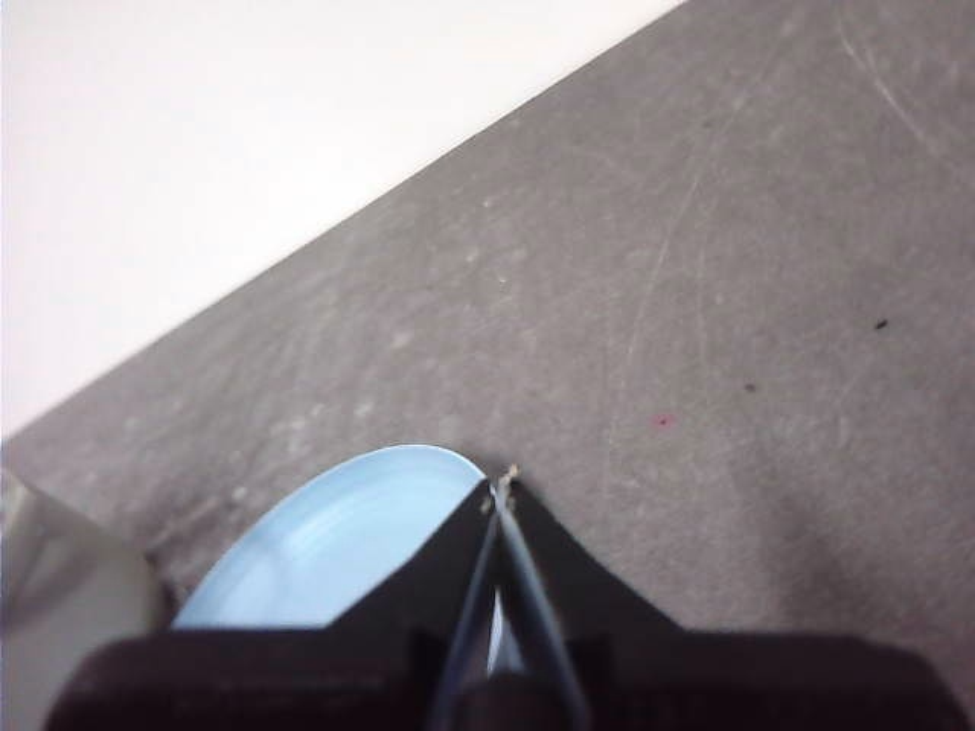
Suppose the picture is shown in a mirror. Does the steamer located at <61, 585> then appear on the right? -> Yes.
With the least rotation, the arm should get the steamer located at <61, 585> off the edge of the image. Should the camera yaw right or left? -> Right.
